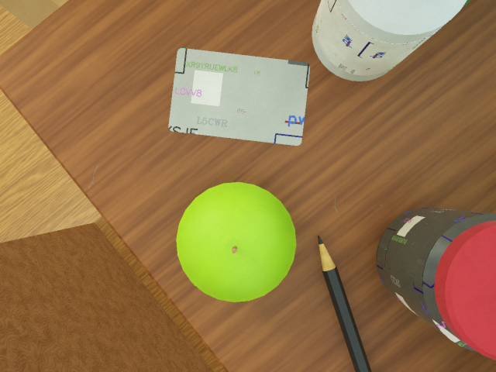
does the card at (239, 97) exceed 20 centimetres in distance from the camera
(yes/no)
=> Yes.
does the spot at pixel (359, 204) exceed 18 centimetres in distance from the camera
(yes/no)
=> Yes.
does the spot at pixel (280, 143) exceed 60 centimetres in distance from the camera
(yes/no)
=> No.
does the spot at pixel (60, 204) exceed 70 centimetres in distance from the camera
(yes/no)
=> Yes.
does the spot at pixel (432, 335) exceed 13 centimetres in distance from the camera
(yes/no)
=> Yes.
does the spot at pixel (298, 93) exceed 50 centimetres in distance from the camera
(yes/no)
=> No.
